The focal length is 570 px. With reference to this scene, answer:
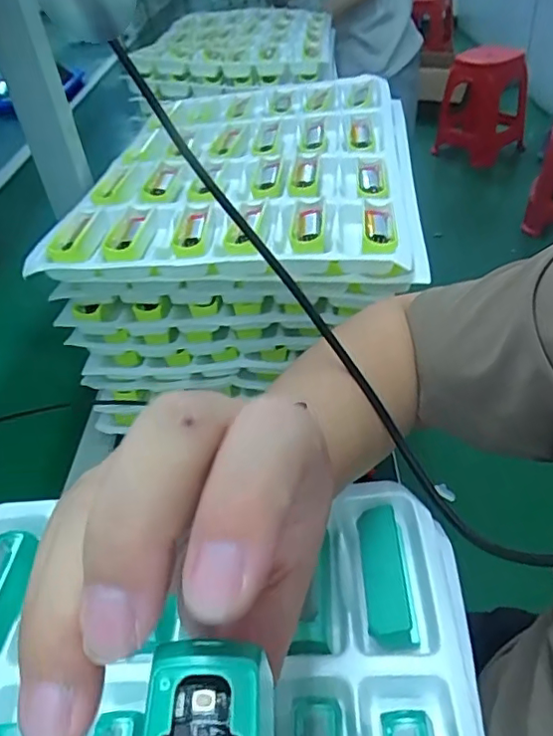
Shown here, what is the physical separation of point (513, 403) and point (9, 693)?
323mm

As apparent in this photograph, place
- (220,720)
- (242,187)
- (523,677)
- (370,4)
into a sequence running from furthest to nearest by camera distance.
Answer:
(370,4)
(242,187)
(523,677)
(220,720)

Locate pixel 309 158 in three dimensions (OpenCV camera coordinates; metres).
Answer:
(0.035, -0.220, 0.596)

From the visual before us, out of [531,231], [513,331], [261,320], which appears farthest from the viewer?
[531,231]

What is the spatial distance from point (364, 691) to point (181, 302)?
35.3cm

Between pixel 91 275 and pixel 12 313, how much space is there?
84.5 centimetres

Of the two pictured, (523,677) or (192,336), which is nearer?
(523,677)

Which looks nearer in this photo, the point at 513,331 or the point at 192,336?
the point at 513,331

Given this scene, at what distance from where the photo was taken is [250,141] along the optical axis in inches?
26.47

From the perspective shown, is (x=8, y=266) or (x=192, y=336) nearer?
(x=192, y=336)

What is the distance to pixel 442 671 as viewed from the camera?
0.965 ft

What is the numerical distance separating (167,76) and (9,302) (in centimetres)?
59.4

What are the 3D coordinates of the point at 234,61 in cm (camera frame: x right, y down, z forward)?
(-6.7, -48.1, 88.8)

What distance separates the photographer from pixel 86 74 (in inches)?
79.89

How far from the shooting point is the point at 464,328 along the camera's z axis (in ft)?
1.116

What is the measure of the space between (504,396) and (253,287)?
238mm

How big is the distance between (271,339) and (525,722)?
346 millimetres

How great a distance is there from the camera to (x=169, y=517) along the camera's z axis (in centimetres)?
11.3

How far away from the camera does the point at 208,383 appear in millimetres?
569

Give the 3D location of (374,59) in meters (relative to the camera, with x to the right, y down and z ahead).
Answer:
(0.276, -0.872, 1.605)

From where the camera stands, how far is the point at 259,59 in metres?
0.896

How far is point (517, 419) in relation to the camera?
1.080 feet

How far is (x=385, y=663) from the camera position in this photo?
0.299m
